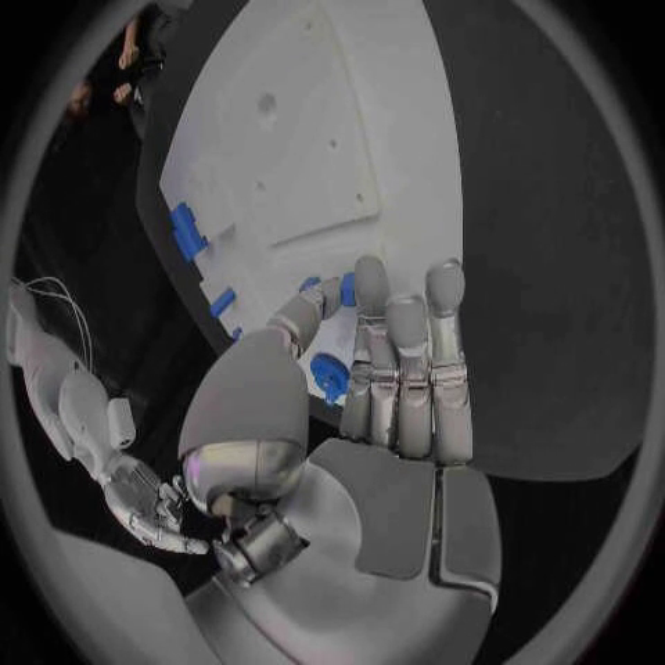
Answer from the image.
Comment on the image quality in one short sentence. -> The image is dim and somewhat soft, with dark vignetting around the edges.
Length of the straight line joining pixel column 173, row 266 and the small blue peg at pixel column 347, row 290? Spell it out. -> Fifty-two centimetres.
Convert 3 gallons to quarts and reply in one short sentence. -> Three gallons equals 12 quarts.
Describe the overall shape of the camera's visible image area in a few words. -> Rounded, roughly circular
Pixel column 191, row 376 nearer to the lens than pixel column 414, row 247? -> No.
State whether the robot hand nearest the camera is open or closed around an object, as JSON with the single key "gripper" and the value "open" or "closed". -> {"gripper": "open"}
